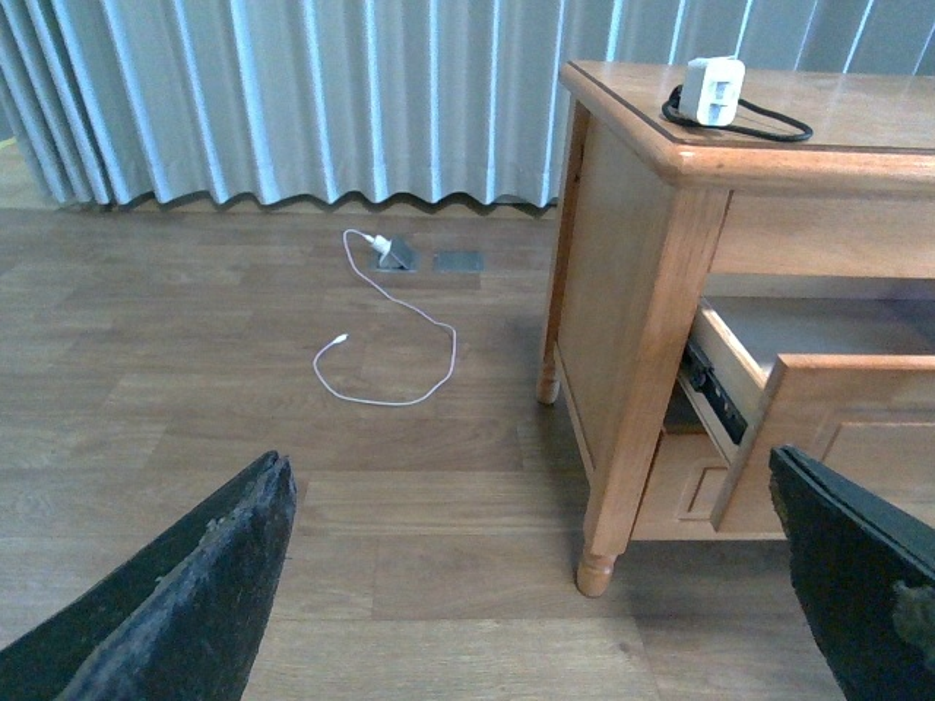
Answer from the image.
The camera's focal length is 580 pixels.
Operator: Under 0.16 m from my fingertips to the drawer at (826, 376)?
Robot: No.
